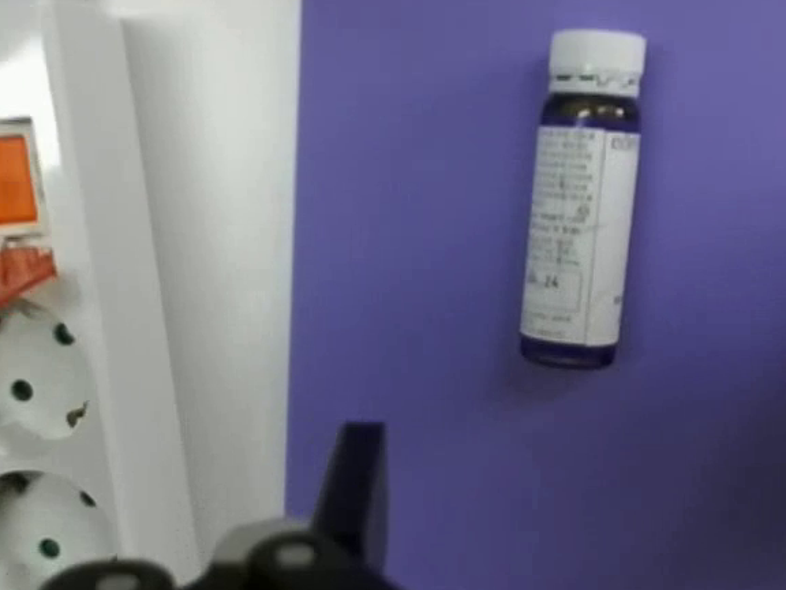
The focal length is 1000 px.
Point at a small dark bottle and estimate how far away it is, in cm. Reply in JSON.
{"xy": [591, 122], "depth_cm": 22.4}
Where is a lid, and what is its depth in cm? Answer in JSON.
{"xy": [597, 56], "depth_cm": 22.2}
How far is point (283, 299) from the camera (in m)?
0.261
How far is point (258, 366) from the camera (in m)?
0.265
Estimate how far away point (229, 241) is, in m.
0.259
